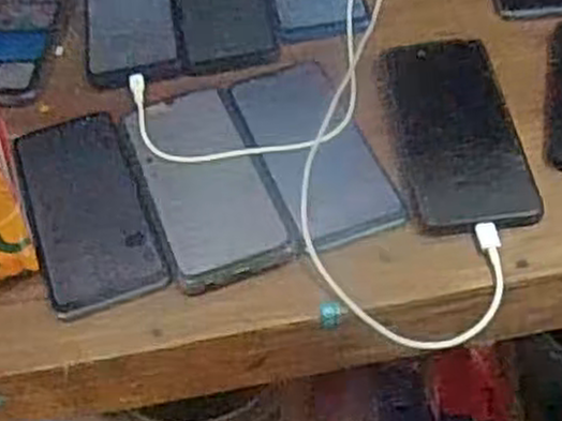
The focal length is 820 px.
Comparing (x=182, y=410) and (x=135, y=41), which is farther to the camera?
(x=182, y=410)

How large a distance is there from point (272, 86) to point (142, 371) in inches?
8.93

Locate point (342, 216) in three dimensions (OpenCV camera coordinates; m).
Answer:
(0.039, 0.004, 0.523)

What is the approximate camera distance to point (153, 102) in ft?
1.941

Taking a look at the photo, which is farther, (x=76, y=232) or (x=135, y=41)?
(x=135, y=41)

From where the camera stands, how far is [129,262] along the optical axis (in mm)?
512

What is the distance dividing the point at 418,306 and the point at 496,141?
0.135 m

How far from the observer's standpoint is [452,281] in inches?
19.66

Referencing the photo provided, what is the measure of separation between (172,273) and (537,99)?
0.280m

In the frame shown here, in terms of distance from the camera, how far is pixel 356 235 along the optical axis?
0.517m

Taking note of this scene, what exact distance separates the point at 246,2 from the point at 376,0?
104 mm

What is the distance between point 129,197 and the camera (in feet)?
1.767

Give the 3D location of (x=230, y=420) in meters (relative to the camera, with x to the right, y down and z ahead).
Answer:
(-0.052, 0.214, 0.841)

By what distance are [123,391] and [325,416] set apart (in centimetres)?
40.4

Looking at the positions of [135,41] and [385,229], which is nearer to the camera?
[385,229]

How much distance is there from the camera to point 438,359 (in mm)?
853

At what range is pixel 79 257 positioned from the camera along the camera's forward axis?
1.688 feet

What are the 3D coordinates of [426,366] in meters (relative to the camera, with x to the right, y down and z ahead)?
(0.150, 0.162, 0.860)

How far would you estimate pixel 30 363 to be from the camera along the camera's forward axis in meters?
0.482

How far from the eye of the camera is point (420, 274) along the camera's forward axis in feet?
1.651

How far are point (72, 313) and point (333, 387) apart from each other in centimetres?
42.8

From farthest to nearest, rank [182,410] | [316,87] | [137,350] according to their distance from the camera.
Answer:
[182,410]
[316,87]
[137,350]

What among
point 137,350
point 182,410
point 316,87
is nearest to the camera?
point 137,350
